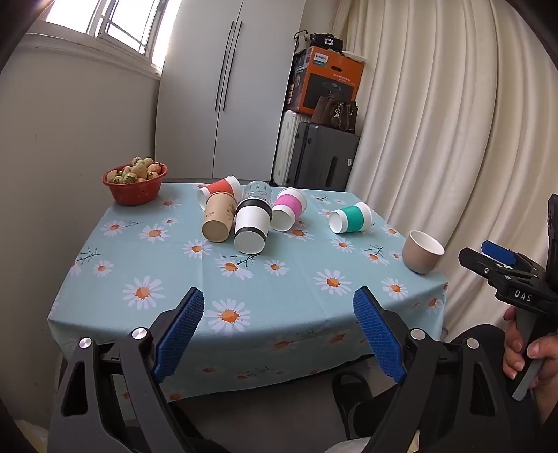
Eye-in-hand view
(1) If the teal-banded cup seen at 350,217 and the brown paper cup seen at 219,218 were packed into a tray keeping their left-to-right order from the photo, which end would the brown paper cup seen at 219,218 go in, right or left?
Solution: left
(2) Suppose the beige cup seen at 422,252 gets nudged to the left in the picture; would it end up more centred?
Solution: yes
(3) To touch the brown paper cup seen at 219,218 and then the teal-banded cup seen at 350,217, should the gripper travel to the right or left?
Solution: right
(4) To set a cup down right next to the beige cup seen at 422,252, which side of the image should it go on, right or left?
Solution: right
